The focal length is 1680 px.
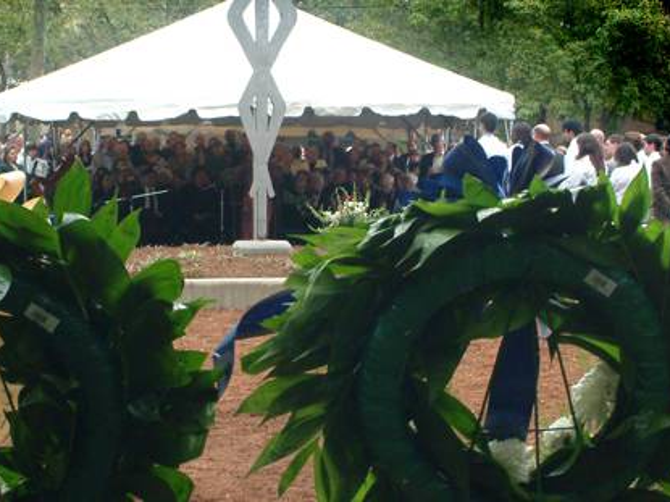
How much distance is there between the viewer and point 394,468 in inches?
183

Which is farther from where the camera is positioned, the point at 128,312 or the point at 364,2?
the point at 364,2

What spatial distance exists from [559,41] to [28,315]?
36.9 meters

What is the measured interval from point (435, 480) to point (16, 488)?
1266 mm

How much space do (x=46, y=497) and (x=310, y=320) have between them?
962mm

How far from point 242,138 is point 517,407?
17.3m

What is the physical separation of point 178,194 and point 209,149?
4.58 feet

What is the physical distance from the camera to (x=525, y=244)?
459 cm

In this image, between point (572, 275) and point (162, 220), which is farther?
point (162, 220)

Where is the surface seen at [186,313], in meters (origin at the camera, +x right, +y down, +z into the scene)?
(-0.42, 0.18, 4.81)

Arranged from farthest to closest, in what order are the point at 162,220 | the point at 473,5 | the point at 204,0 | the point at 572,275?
the point at 204,0
the point at 473,5
the point at 162,220
the point at 572,275

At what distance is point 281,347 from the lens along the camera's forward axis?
15.6ft

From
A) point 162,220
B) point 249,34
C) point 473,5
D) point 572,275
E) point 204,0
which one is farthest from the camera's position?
point 204,0

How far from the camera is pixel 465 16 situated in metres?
36.7

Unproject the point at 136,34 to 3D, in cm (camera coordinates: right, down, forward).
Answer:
(-518, -566, 4445)

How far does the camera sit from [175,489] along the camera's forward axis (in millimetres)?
4963

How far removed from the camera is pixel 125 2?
145ft

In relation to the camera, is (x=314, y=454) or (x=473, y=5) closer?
(x=314, y=454)

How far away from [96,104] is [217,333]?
8.46 metres

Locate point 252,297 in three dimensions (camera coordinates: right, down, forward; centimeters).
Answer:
(-61, 35, 1253)

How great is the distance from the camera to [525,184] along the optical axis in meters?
9.69

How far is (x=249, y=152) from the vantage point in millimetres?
20713

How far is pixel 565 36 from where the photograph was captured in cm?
4107
